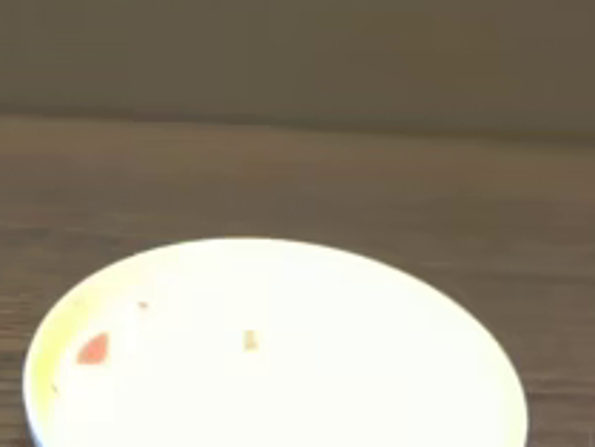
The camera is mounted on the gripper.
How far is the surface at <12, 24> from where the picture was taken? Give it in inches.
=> I'd estimate 22.9 in.
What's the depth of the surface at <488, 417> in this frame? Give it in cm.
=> Depth: 35.3 cm.
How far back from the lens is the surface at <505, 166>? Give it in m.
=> About 0.600 m.
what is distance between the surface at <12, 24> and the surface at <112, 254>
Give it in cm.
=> It comes to 20.6 cm.
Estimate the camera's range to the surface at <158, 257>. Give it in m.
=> It's about 0.416 m away.
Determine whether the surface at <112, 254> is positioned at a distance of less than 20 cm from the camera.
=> no
